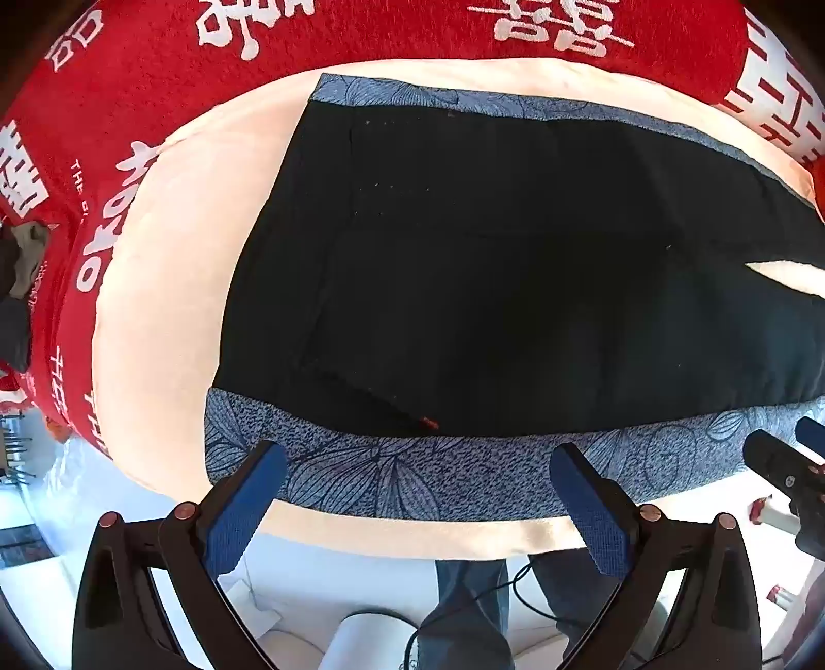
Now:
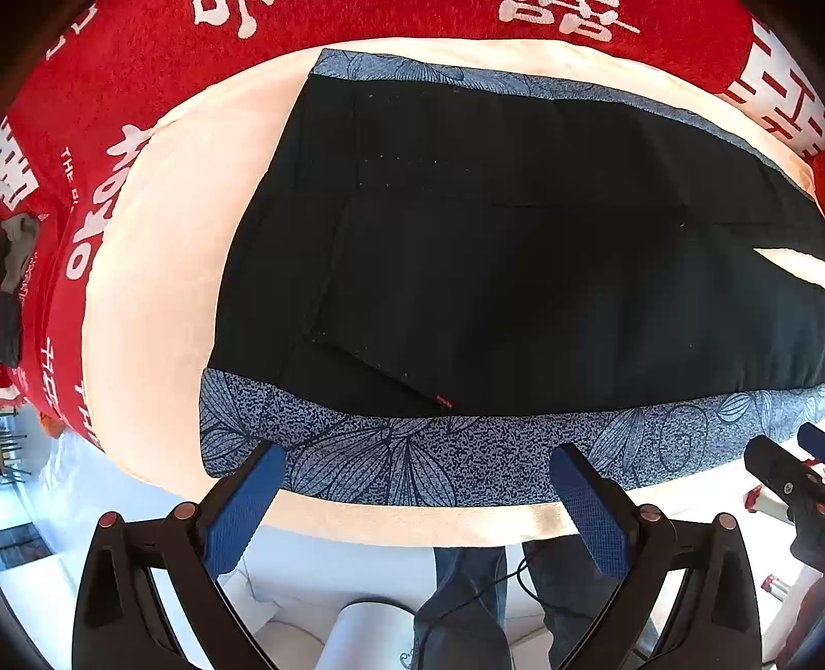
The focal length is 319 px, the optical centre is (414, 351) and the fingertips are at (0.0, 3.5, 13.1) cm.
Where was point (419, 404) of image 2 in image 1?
[407, 425]
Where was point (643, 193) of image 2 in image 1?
[633, 215]
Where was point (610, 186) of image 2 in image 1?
[599, 210]
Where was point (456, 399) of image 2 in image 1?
[441, 421]
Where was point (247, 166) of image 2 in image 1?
[249, 192]
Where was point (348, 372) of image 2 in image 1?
[341, 395]
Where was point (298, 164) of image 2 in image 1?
[296, 192]
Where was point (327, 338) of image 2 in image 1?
[318, 366]
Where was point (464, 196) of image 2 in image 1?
[455, 224]
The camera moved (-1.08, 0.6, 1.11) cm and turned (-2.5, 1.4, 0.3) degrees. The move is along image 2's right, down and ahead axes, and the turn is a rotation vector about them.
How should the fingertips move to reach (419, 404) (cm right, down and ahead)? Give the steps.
In image 1: (407, 425)
Lens distortion: small
Without the rotation = (407, 425) rotated by (2.5, -1.4, -0.3) degrees = (400, 411)
Parallax in x = 400 - 419 = -19 px
Pixels from centre = 400 - 414 = -14 px
Depth = (focal length × move right - pixels from centre × move ahead) / parallax = (319 × (-1.08) - (-14) × 1.11) / (-19) = (-344.52 - (-15.54)) / (-19) = -328.98 / (-19) = 17.3 cm
Right of the camera = (x - centre x) × depth / focal length = (419 - 414) × 17.3 / 319 = 0.3 cm
Down from the camera = (y - centre y) × depth / focal length = (404 - 351) × 17.3 / 319 = 2.9 cm
From the fingertips = (right, down, depth) - fingertips = (0.3, 2.9, 17.3) - (0.0, 3.5, 13.1) = (0.3, -0.6, 4.2) cm
Would the fingertips close on that exact spot? no
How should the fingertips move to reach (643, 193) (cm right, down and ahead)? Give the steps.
In image 1: (633, 215)
Lens distortion: too large to triangulate
Estimated depth ≈ 16.9 cm
Right of the camera ≈ 17.0 cm
Down from the camera ≈ -11.8 cm
From the fingertips = (right, down, depth) - fingertips = (17.0, -11.8, 16.9) - (0.0, 3.5, 13.1) = (17.0, -15.3, 3.8) cm
Would the fingertips close on that exact spot? no
